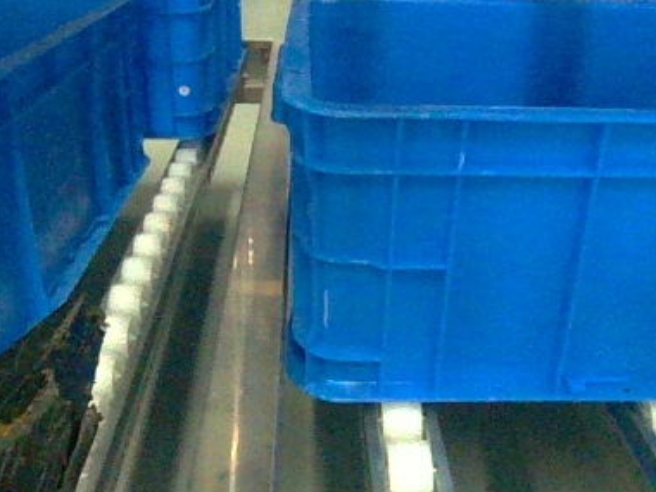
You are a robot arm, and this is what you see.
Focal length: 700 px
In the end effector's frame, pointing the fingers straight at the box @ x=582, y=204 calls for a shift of 10cm to the right and 10cm down.
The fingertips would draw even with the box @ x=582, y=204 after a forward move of 19cm.
